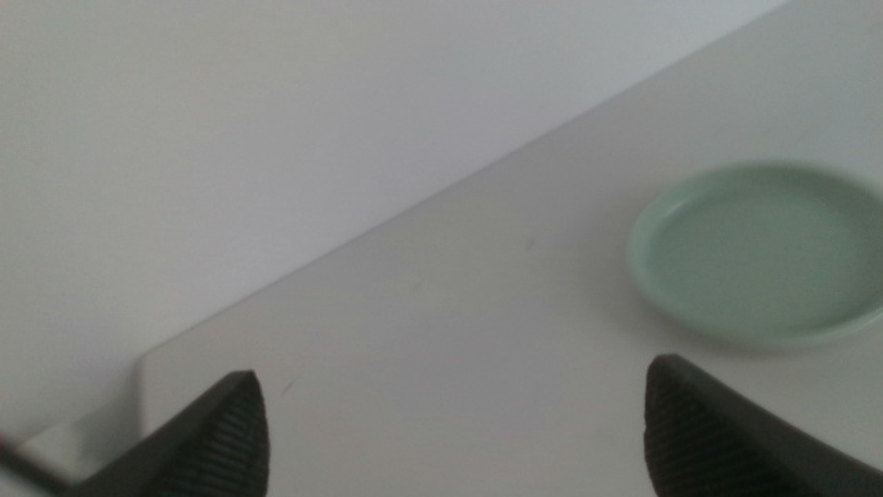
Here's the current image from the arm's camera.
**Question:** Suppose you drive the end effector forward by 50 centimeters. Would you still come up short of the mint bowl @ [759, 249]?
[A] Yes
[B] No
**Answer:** [B]

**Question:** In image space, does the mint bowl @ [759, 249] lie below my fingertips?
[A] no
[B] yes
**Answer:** [A]

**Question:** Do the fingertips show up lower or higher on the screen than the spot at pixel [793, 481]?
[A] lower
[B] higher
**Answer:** [B]

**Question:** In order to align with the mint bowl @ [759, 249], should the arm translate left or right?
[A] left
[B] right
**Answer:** [B]

